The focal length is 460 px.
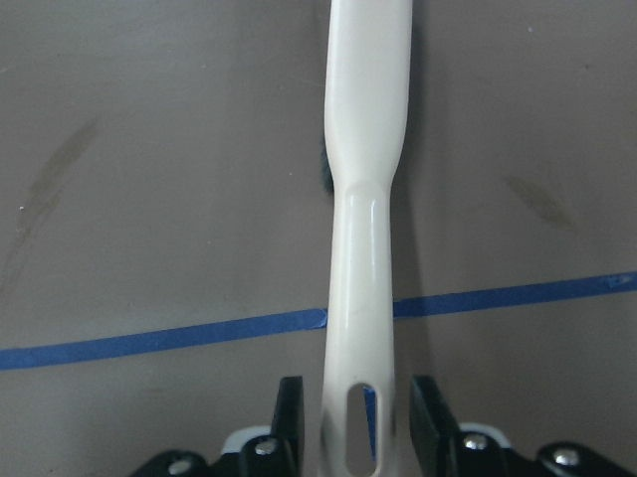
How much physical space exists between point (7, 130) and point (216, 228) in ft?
0.434

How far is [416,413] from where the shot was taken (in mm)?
142

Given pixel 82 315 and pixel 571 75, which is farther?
pixel 571 75

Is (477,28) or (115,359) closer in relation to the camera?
(115,359)

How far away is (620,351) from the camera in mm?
237

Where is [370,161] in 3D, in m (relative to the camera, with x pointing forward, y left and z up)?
(0.202, -0.022, 0.035)

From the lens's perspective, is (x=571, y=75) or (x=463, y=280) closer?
(x=463, y=280)

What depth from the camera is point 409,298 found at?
0.241 metres

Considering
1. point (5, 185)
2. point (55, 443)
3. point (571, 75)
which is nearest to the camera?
point (55, 443)

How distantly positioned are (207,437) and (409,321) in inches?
4.55

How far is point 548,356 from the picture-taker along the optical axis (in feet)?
0.775

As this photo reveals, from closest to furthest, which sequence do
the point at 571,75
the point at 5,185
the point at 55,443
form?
the point at 55,443
the point at 5,185
the point at 571,75

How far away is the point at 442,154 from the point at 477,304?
0.085 metres

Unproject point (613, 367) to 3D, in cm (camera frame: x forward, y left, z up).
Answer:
(23.5, -15.0, -6.5)

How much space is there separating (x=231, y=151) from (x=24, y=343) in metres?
0.145

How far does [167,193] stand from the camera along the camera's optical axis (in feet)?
0.825

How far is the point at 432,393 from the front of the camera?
137 millimetres

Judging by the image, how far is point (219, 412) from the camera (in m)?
0.227

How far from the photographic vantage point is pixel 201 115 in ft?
0.859

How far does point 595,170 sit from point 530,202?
43mm

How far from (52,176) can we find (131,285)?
0.077 meters

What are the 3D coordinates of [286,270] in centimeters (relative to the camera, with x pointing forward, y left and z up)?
(24.3, 1.9, -1.6)

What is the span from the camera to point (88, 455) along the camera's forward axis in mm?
222
